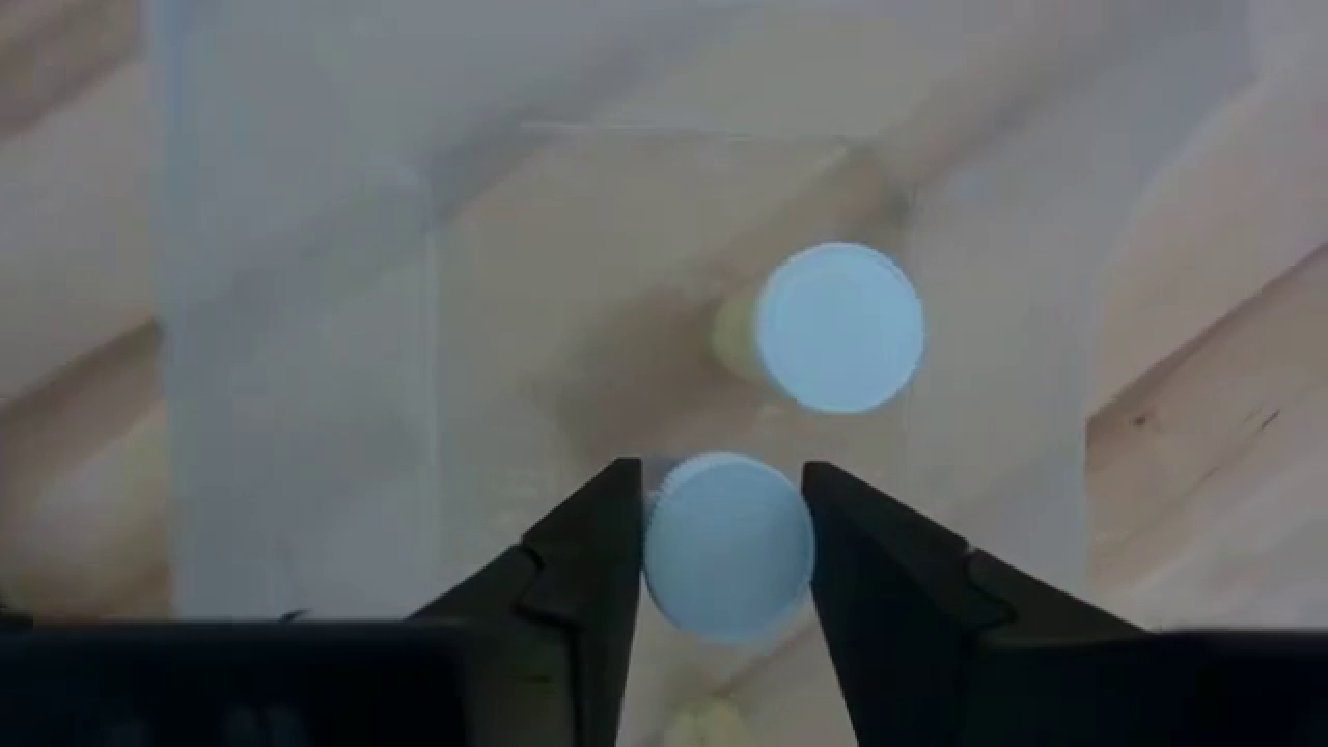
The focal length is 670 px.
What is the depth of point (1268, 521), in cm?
19.3
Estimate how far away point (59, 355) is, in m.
0.159
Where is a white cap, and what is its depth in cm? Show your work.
Pixel: (841, 333)
Endpoints: (756, 327), (924, 327)
Apparent size = 924 - 756 = 168 px
Physical size: about 2.8 cm
Depth = focal length * physical size / apparent size = 670 * 2.8 / 168 = 11.2 cm
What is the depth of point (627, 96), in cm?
16.7
